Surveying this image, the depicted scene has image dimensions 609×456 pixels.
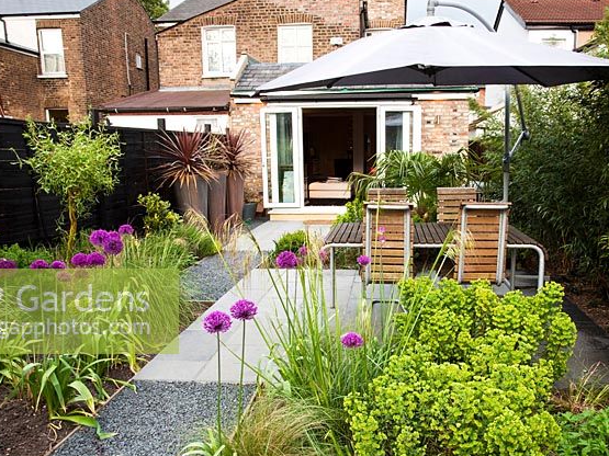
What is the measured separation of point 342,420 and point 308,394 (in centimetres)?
23

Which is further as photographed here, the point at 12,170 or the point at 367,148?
the point at 367,148

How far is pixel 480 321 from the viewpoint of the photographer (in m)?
2.52

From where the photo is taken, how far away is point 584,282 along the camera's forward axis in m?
5.45

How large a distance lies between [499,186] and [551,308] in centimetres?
469

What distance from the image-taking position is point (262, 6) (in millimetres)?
16349

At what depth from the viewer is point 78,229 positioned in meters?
6.84

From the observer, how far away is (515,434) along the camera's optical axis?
5.28 ft

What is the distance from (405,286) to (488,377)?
73 centimetres

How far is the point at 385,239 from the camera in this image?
364cm

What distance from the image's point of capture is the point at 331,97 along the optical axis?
11.2 m

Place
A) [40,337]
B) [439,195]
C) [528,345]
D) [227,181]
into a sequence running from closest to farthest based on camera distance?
[528,345]
[40,337]
[439,195]
[227,181]

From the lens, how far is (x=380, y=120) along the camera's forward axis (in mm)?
11172

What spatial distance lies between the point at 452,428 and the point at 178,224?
6.67 m

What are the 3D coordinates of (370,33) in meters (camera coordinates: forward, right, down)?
(16.80, 2.11, -6.14)

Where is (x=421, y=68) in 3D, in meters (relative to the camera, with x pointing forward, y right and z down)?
(3.75, 0.84, -1.14)

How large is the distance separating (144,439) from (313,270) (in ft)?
3.98

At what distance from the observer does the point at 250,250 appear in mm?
2602

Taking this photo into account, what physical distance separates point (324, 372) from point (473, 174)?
18.7ft

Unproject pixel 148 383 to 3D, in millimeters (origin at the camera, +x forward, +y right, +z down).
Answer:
(3390, -971, 979)

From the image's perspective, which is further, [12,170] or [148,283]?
[12,170]

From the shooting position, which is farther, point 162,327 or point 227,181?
point 227,181

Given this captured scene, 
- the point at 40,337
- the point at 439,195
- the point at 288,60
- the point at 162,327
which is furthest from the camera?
the point at 288,60
